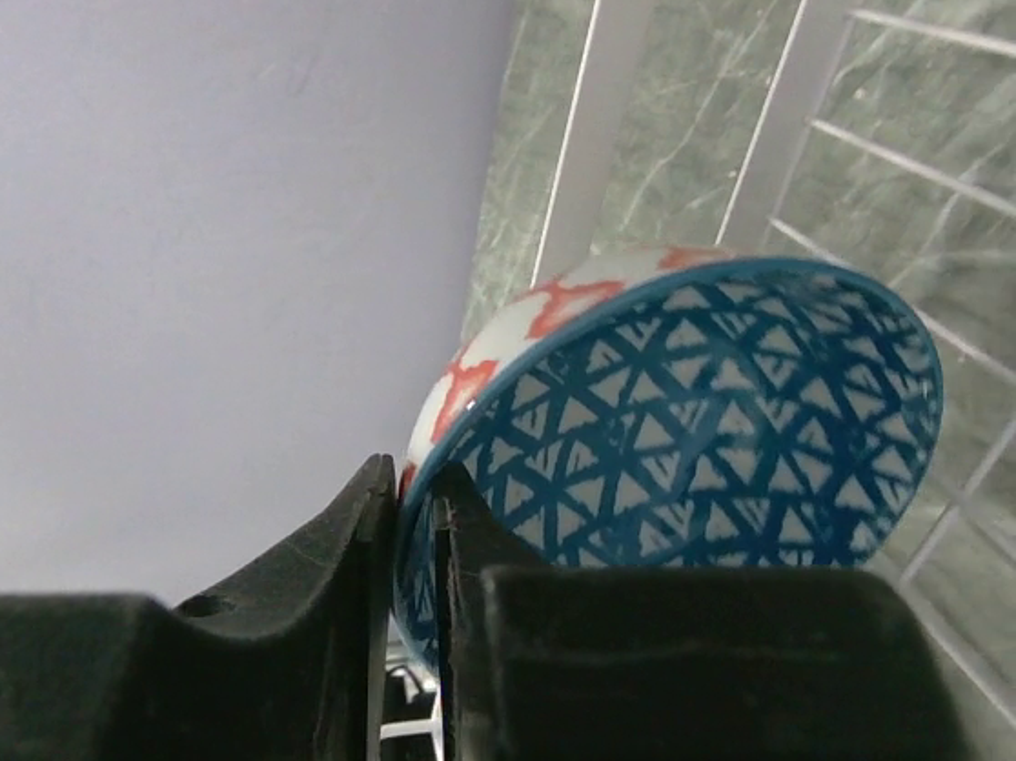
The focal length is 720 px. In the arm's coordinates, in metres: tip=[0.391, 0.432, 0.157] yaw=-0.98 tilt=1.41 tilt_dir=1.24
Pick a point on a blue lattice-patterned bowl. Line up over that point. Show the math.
Blue lattice-patterned bowl: pixel (670, 406)
Spot straight below the gripper: (840, 456)
Gap right in the image ≈ -0.014 m
Gap up in the image ≈ 0.012 m
Image right, in the arm's axes = (cos(yaw), sin(yaw)) = (cos(-0.98), sin(-0.98)) = (0.557, -0.830)
Image up, in the arm's axes = (-sin(yaw), cos(yaw)) = (0.830, 0.557)
Move = gap right × image right + gap up × image up = -0.014 × (0.557, -0.830) + 0.012 × (0.830, 0.557) = (0.002, 0.018) m
Target = tip + move = (0.391, 0.432) + (0.002, 0.018) = (0.393, 0.450) m
Length of the move = √(0.002² + 0.018²) = 0.018 m
Lined up already (within 0.02 m)? 0.018 < 0.02, so yes
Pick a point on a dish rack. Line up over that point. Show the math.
Dish rack: pixel (953, 548)
Spot straight below the gripper: (840, 456)
Gap right in the image ≈ -0.008 m (as if seen from straight overhead; perspective puts the point's pixel right of the landing spot)
Gap up in the image ≈ -0.027 m
Image right, in the arm's axes = (cos(yaw), sin(yaw)) = (cos(-0.98), sin(-0.98)) = (0.557, -0.830)
Image up, in the arm's axes = (-sin(yaw), cos(yaw)) = (0.830, 0.557)
Move = gap right × image right + gap up × image up = -0.008 × (0.557, -0.830) + (-0.027) × (0.830, 0.557) = (-0.027, -0.008) m
Target = tip + move = (0.391, 0.432) + (-0.027, -0.008) = (0.364, 0.424) m
Length of the move = √((-0.027)² + (-0.008)²) = 0.028 m
Lined up already (within 0.02 m)? 0.028 ≥ 0.02, so no
